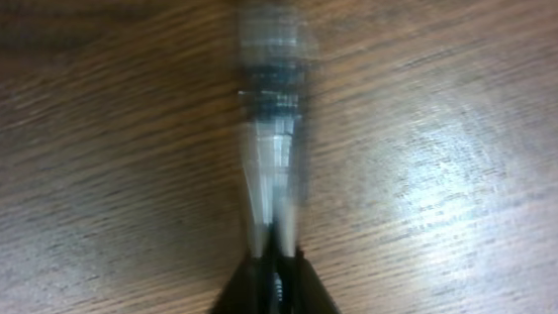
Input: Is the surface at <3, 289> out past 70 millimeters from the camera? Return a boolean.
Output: true
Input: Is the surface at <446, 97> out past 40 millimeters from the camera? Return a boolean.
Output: true
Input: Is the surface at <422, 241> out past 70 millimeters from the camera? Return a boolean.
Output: true
